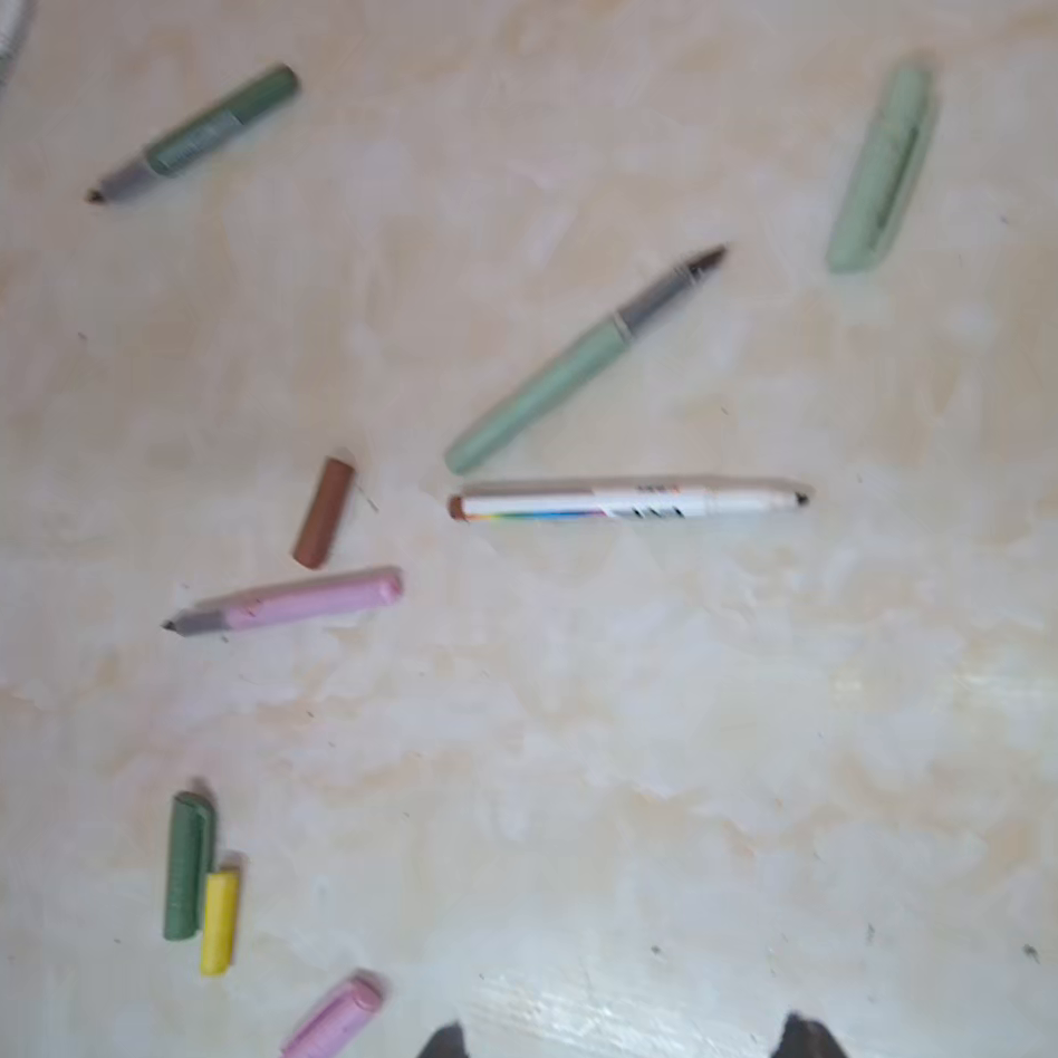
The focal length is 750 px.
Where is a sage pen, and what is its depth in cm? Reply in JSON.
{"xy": [609, 337], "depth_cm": 26.0}
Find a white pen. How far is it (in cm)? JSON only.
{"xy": [625, 499], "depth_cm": 25.7}
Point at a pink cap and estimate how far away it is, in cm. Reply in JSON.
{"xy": [349, 1007], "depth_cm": 28.9}
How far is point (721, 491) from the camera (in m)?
0.25
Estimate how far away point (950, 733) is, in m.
0.23
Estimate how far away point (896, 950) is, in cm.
23.4
